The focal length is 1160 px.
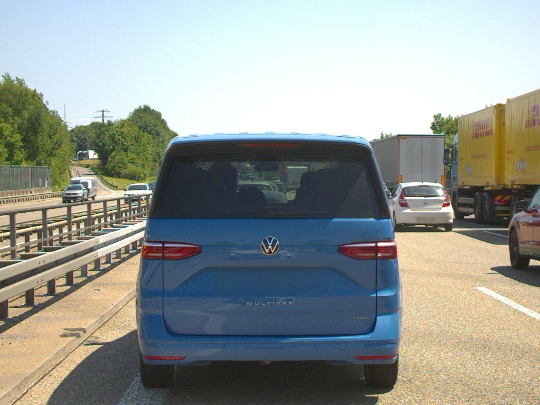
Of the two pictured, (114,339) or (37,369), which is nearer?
(37,369)

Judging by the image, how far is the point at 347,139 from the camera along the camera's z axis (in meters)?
8.18

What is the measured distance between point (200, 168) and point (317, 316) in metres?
1.28

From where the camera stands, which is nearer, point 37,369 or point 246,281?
point 246,281

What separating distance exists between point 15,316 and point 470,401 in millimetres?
5605

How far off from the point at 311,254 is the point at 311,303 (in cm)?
33

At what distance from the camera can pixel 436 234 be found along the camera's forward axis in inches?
1275

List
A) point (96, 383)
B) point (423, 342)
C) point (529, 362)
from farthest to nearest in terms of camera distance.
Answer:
point (423, 342), point (529, 362), point (96, 383)

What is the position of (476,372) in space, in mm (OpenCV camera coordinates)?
(1672, 1365, 9331)

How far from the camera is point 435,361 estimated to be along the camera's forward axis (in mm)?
9859

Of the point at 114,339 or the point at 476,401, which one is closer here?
the point at 476,401

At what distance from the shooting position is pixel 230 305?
7702mm

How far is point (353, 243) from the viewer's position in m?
7.72

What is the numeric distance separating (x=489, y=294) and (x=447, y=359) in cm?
586

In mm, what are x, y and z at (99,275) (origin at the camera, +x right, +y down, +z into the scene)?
(-2540, 1086, 17262)

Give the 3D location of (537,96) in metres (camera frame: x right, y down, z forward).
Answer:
(7.56, -2.99, 32.61)

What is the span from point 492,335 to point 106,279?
7.05 m

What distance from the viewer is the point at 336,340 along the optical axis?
25.4 ft

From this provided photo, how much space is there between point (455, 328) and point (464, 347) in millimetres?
1443

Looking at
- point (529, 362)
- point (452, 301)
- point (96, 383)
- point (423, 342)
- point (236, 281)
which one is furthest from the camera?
point (452, 301)

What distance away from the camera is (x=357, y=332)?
777 cm

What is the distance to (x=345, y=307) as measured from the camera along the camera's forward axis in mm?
7739

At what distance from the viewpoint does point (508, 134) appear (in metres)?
37.1
